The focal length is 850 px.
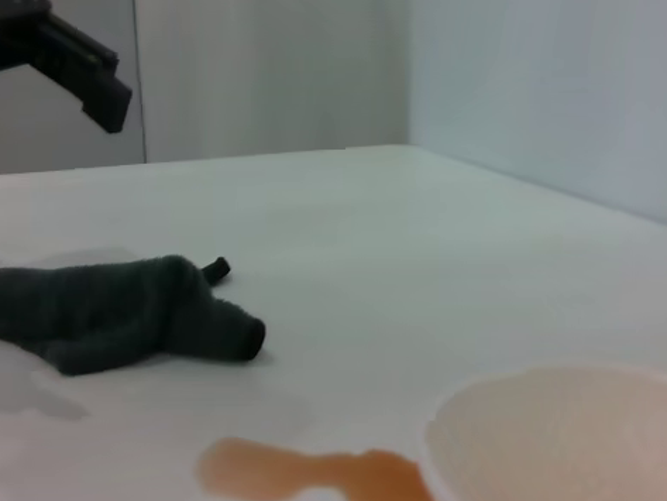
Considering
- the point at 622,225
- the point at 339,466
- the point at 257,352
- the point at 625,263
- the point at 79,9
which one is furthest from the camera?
the point at 79,9

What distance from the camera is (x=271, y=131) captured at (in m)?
1.335

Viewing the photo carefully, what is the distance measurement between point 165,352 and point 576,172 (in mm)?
390

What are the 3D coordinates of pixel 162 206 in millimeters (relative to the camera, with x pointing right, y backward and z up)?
(-121, -611, 31)

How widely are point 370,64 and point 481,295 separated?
0.704 metres

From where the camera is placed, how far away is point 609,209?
62.0 cm

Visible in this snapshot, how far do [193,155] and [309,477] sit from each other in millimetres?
1341

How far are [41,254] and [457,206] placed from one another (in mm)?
290

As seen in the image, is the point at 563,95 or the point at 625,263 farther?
the point at 563,95

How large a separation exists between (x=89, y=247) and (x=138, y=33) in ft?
4.097

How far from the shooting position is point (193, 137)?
1562 millimetres

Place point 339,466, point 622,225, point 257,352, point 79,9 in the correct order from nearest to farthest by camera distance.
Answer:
point 339,466 → point 257,352 → point 622,225 → point 79,9

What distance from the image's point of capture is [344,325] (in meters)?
0.415

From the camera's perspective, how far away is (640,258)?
0.516 metres

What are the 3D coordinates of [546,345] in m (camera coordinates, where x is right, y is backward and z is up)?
(0.099, -0.396, -0.044)

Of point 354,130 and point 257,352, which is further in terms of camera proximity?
point 354,130

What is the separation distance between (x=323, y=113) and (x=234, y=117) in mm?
264

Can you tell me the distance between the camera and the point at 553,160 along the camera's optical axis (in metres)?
0.669

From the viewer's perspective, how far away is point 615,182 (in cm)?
61.6

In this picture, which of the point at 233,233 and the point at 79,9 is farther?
the point at 79,9

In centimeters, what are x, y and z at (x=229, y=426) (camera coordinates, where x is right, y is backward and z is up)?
(-3.9, -32.0, -6.5)

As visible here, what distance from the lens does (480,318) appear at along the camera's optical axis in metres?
0.425

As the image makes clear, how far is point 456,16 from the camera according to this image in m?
0.746
